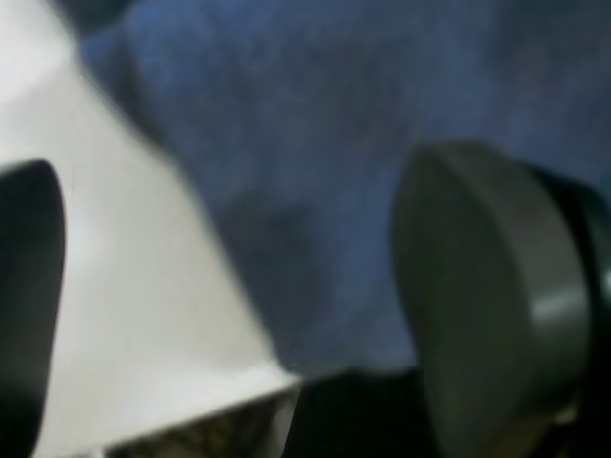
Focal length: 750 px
the surface at column 580, row 32 observed depth (cm): 16
camera depth of the surface at column 302, row 219 (cm): 19
lens-to-surface at column 136, row 396 distance (cm): 23
viewer distance to the surface at column 274, row 138 (cm): 18
dist the surface at column 430, row 92 to the surface at column 274, row 138 (cm): 4
Euclidean the surface at column 302, row 219–the surface at column 136, row 396 (cm): 8
estimated depth of the surface at column 446, row 129 (cm): 17
